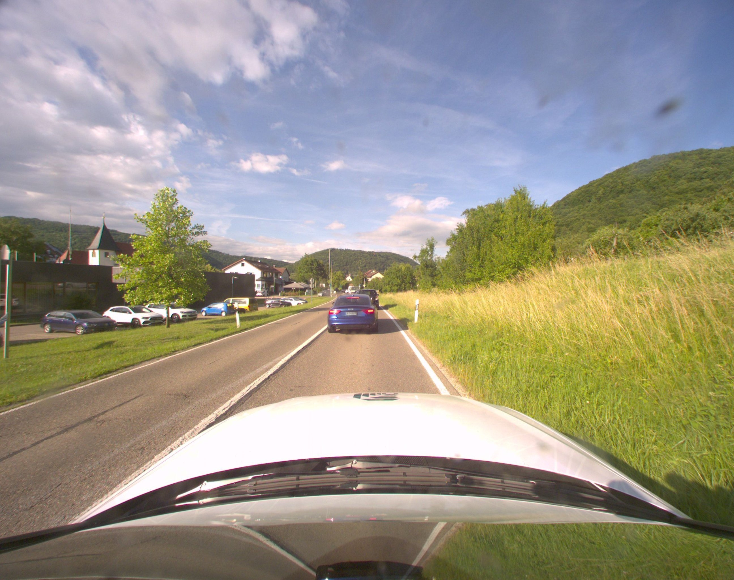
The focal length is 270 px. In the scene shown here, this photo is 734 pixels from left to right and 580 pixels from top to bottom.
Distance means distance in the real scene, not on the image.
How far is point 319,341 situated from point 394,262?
153ft

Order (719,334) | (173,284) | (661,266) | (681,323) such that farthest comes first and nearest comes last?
(173,284) > (661,266) > (681,323) > (719,334)

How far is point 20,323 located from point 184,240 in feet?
63.9

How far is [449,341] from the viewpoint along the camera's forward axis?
274 inches

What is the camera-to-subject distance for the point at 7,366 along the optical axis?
278 inches

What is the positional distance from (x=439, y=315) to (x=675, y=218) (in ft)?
92.0

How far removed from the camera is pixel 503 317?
7050mm

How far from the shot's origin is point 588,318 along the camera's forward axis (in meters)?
4.76

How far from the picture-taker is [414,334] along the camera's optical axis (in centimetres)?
922

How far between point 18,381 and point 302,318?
393 inches

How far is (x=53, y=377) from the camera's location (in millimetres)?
6037

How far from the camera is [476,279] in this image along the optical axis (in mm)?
17161

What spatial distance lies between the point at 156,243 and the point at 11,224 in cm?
6624

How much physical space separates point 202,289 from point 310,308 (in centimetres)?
917

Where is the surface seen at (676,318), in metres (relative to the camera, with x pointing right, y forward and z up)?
(4.43, 3.99, -0.43)

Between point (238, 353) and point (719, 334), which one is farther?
point (238, 353)

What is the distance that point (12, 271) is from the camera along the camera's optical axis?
22944 millimetres

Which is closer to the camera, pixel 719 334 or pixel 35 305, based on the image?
pixel 719 334

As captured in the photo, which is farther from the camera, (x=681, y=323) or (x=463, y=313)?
(x=463, y=313)

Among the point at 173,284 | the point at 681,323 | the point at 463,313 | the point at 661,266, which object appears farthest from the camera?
the point at 173,284

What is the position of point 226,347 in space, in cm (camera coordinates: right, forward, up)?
(-404, 761, -162)

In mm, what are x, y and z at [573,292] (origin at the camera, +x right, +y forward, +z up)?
(6033, 8235, -112)

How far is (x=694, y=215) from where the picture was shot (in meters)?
23.8
